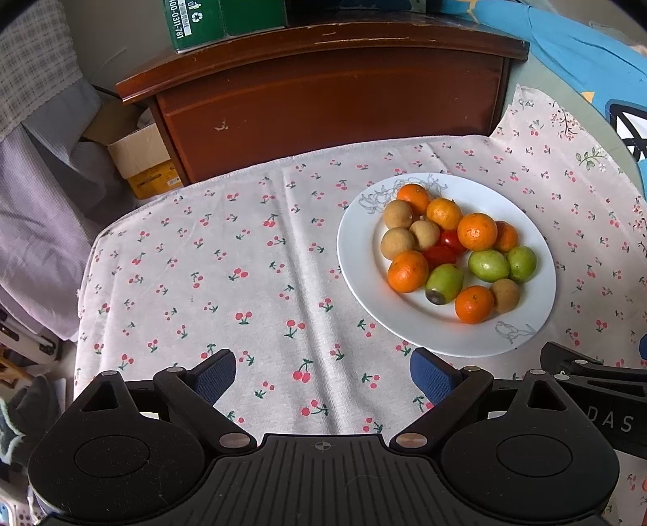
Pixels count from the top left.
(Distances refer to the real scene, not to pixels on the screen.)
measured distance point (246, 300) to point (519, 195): 324 mm
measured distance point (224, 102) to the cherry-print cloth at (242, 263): 175 mm
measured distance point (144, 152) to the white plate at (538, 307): 549 mm
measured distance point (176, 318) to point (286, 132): 236 mm
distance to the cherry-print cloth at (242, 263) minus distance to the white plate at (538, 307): 68 mm
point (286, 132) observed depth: 320 mm
